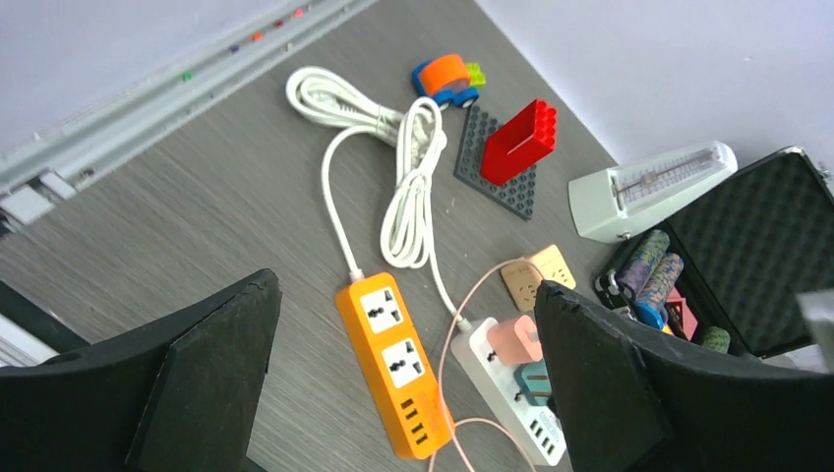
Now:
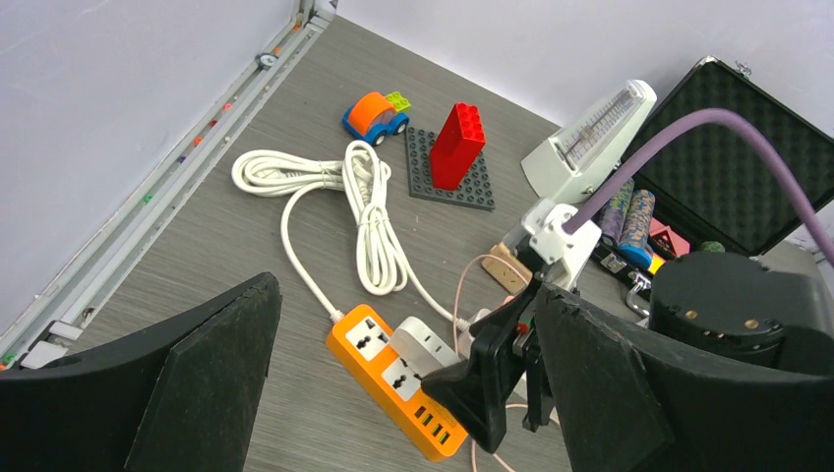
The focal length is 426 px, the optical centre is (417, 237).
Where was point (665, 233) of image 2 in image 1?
[679, 304]
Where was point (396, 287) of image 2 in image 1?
[414, 264]
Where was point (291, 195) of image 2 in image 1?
[340, 130]
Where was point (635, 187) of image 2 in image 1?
[669, 249]
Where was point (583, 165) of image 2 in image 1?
[633, 209]
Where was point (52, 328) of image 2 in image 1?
[44, 178]
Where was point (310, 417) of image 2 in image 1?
[285, 367]
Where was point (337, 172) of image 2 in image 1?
[394, 124]
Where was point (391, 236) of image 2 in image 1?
[426, 210]
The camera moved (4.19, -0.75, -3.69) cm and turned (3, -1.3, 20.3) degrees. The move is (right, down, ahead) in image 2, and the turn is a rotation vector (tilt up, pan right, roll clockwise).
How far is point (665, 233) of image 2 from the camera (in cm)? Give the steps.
Match in image 1: (679, 304)
Lens distortion: small
Corrected for the turn = (679, 304) rotated by (-3, 1.3, -20.3) degrees = (704, 229)
Disparity in x = 704 - 665 = 39 px
Pixels from centre = 704 - 417 = 287 px
Depth = (focal length × move right - pixels from centre × move ahead) / disparity = (426 × 4.19 - 287 × (-3.69)) / 39 = (1784.94 - (-1059.03)) / 39 = 2843.97 / 39 = 72.9 cm
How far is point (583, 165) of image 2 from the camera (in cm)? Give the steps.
Match in image 1: (633, 209)
Lens distortion: small
Corrected for the turn = (633, 209) rotated by (-3, 1.3, -20.3) degrees = (624, 156)
Disparity in x = 624 - 583 = 41 px
Pixels from centre = 624 - 417 = 207 px
Depth = (focal length × move right - pixels from centre × move ahead) / disparity = (426 × 4.19 - 207 × (-3.69)) / 41 = (1784.94 - (-763.83)) / 41 = 2548.77 / 41 = 62.2 cm
